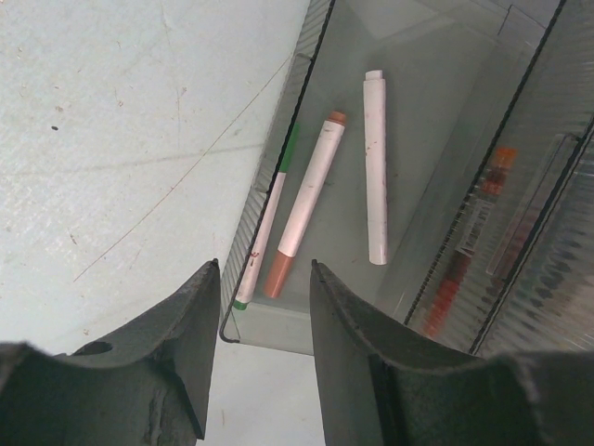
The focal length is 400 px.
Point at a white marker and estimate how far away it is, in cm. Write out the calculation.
Position in the image: (373, 79)
Endpoints: (373, 71), (377, 264)
Size in the image = sqrt((377 - 373)**2 + (264 - 71)**2) = 193 px
Real size ~ 12.2 cm
Depth = focal length * real size / size in the image = 400 * 12.2 / 193 = 25.3 cm
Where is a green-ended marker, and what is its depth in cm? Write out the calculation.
Position in the image: (244, 293)
Endpoints: (239, 310), (298, 128)
Size in the image = sqrt((298 - 239)**2 + (310 - 128)**2) = 191 px
Real size ~ 12.3 cm
Depth = focal length * real size / size in the image = 400 * 12.3 / 191 = 25.8 cm
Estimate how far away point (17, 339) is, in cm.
25.1
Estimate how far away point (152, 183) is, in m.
0.242
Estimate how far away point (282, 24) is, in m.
0.233
